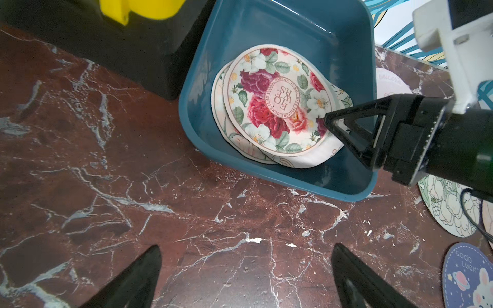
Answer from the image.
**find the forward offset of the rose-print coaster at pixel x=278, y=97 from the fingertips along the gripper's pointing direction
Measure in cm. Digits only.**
20.8

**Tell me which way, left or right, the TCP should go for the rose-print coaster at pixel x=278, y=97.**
right

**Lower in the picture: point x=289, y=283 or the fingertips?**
point x=289, y=283

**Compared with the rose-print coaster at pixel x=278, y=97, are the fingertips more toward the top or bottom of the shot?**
bottom

